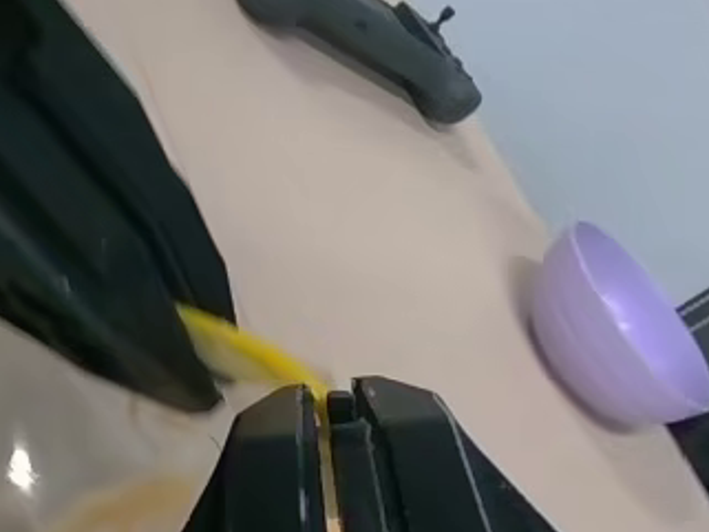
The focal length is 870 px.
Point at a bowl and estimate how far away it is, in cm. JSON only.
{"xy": [617, 343], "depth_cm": 45.8}
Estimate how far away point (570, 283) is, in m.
0.475
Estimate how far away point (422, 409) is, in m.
0.083
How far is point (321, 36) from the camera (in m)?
0.511
